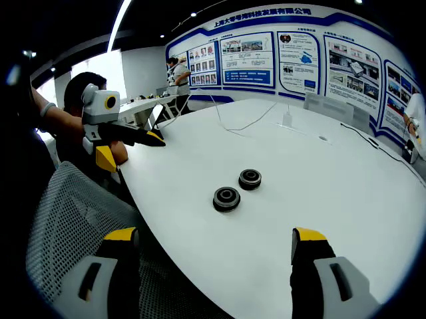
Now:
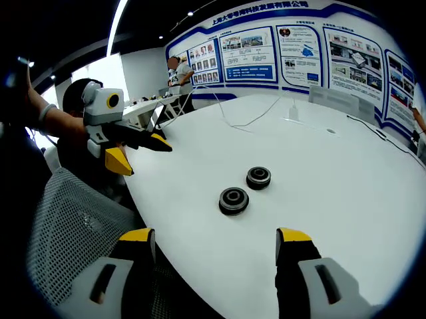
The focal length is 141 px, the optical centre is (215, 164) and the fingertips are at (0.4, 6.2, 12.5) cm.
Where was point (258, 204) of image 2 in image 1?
[249, 203]
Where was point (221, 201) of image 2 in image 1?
[215, 199]
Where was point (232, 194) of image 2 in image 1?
[225, 192]
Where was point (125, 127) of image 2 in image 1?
[121, 126]
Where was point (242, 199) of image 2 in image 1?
[234, 198]
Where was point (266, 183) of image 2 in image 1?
[257, 184]
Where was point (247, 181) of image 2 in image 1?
[239, 182]
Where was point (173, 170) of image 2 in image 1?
[169, 168]
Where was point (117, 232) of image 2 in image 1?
[116, 223]
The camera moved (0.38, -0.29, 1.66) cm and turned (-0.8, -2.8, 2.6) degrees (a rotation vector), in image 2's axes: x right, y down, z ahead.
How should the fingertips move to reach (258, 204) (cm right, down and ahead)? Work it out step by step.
Match in image 1: (249, 203)
Lens distortion: small
With the camera's turn undone = (249, 203) rotated by (0.8, 2.8, -2.6) degrees = (258, 200)
Parallax in y = 200 − 204 = -4 px, too small to triangulate
Estimated depth ≈ 20.5 cm
Right of the camera ≈ 6.6 cm
Down from the camera ≈ 6.3 cm
From the fingertips = (right, down, depth) − fingertips = (6.6, 6.3, 20.5) − (0.4, 6.2, 12.5) = (6.2, 0.1, 8.0) cm
Would the fingertips close on that exact spot? no
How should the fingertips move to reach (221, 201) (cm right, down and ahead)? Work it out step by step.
Match in image 1: (215, 199)
Lens distortion: small
With the camera's turn undone = (215, 199) rotated by (0.8, 2.8, -2.6) degrees = (223, 197)
Parallax in y = 197 − 201 = -4 px, too small to triangulate
Estimated depth ≈ 19.7 cm
Right of the camera = (x − centre x) × depth ÷ focal length = (221 − 215) × 19.7 ÷ 141 = 0.8 cm
Down from the camera = (y − centre y) × depth ÷ focal length = (201 − 164) × 19.7 ÷ 141 = 5.2 cm
From the fingertips = (right, down, depth) − fingertips = (0.8, 5.2, 19.7) − (0.4, 6.2, 12.5) = (0.4, -1.0, 7.2) cm
Would the fingertips close on that exact spot? no
